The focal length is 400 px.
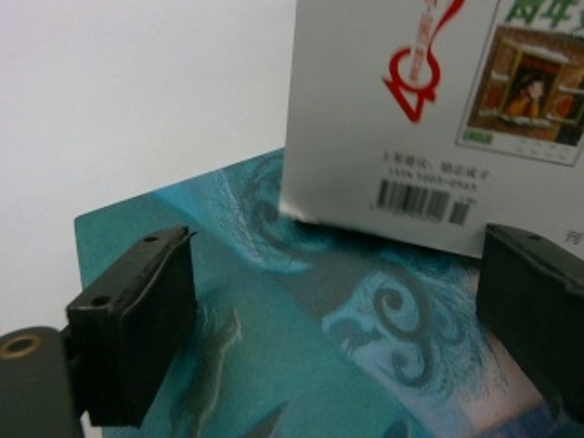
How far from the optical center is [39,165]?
0.671 feet

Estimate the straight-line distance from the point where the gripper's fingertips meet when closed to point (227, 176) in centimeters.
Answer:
4.4

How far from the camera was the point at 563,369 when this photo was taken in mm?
65

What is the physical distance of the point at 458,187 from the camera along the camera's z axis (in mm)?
97

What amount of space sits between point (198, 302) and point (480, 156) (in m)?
0.08

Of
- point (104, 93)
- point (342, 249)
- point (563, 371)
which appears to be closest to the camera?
point (563, 371)

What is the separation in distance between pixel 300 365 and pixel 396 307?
0.03 m

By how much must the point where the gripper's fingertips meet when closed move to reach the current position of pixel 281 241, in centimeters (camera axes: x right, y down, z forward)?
(-1.7, -0.1, 0.1)

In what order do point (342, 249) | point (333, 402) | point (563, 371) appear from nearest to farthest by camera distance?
point (563, 371) → point (333, 402) → point (342, 249)

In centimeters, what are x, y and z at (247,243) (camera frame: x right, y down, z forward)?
(-1.3, 0.7, 11.5)

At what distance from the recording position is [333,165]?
105 mm

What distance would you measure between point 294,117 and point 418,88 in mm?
31

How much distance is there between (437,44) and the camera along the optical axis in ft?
0.28

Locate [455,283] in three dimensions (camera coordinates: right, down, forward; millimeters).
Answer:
(43, 17, 103)

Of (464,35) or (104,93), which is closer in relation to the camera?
(464,35)

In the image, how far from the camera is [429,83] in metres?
0.09

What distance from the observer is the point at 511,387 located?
8.6 centimetres

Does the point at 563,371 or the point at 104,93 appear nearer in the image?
the point at 563,371

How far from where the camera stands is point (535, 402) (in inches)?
3.08

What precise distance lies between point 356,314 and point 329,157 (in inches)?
1.62

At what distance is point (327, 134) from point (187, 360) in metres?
0.07

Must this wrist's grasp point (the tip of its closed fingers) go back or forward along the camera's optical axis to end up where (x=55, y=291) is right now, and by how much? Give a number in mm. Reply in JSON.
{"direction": "forward", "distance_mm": 49}

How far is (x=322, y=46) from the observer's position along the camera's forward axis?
0.306 feet

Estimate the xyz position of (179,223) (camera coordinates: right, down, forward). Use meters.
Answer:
(-0.034, 0.001, 0.121)

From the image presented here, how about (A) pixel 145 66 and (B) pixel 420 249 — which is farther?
(A) pixel 145 66

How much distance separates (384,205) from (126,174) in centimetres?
14.1

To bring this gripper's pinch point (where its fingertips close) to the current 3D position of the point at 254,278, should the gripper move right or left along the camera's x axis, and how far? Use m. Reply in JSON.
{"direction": "left", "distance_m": 0.024}
